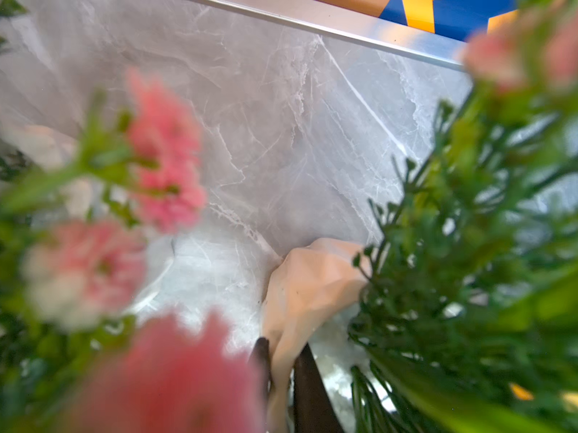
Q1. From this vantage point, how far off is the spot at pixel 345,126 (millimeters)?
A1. 178 millimeters, roughly.

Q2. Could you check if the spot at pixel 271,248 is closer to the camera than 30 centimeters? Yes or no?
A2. yes

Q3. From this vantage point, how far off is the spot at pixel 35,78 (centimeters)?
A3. The camera is 14 centimeters from the spot at pixel 35,78.

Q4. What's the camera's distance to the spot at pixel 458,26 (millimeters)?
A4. Roughly 210 millimeters.

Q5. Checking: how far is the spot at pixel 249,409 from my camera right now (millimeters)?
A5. About 63 millimeters.

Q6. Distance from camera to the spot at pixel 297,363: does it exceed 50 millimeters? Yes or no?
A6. yes

